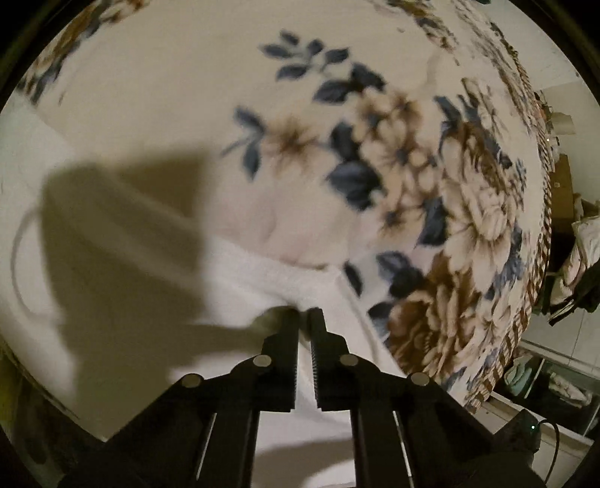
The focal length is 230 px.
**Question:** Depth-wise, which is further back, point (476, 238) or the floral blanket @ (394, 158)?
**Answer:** point (476, 238)

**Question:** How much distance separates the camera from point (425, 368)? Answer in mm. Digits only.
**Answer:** 174

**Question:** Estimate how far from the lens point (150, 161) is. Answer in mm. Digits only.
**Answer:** 83

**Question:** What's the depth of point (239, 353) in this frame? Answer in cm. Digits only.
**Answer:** 10.9

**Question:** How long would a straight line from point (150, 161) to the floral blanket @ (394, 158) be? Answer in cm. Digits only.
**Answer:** 13.5

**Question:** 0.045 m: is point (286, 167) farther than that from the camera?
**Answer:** Yep.

